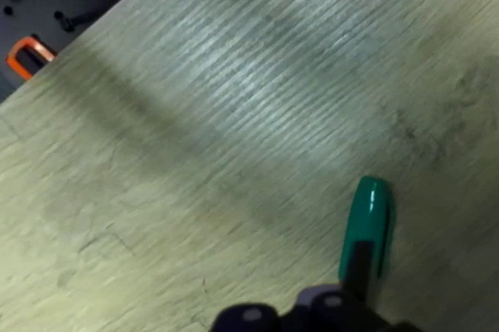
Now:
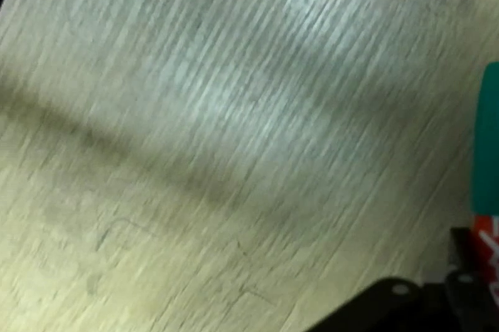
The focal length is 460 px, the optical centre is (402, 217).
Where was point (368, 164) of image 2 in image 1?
[328, 253]
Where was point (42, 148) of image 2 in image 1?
[65, 158]
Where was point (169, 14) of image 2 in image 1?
[212, 95]
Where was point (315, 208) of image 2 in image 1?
[276, 273]
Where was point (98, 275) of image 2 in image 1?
[72, 272]
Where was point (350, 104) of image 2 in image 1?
[330, 206]
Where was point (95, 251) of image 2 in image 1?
[77, 252]
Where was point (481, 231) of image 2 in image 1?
moved
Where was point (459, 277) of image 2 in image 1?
on the gripper
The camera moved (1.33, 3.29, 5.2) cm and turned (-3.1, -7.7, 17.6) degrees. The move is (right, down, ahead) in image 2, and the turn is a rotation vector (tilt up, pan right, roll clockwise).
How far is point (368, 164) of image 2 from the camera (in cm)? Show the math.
Same point in image 1: (328, 253)
Lens distortion: small
With the camera's turn undone = (328, 253) rotated by (3.1, 7.7, -17.6) degrees = (400, 239)
Parallax in y = 239 - 164 = 75 px
Pixels from centre = 239 - 217 = 22 px
Depth = (focal length · move down - pixels from centre · move ahead) / parallax = (460 · 3.29 - 22 · 5.2) / 75 = (1513.4 - 114.4) / 75 = 1399 / 75 = 18.7 cm
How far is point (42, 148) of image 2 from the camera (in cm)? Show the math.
Same point in image 1: (65, 158)
Lens distortion: small
With the camera's turn undone = (65, 158) rotated by (3.1, 7.7, -17.6) degrees = (145, 227)
Parallax in x = 145 - 42 = 103 px
Pixels from centre = 145 - 402 = -257 px
Depth = (focal length · move right - pixels from centre · move ahead) / parallax = (460 · 1.33 - (-257) · 5.2) / 103 = (611.8 - (-1336.4)) / 103 = 1948.2 / 103 = 18.9 cm
